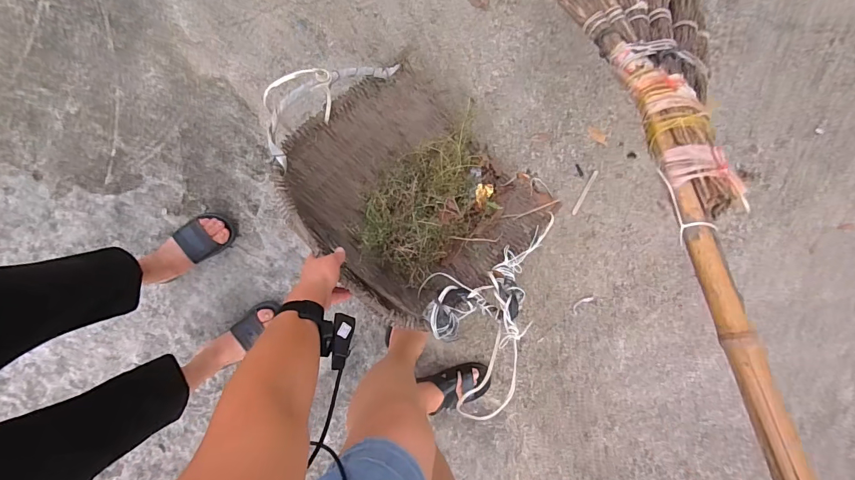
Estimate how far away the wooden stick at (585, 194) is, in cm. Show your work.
Edges: (597, 170), (572, 215)
True span ≈ 12.0 cm
Span in the image = √((597 − 572)² + (215 − 170)²) = 51 px
Focal length ≈ 400 px
Distance = focal length × true span ÷ span in the image = 400 × 12.0 ÷ 51 = 94.1 cm
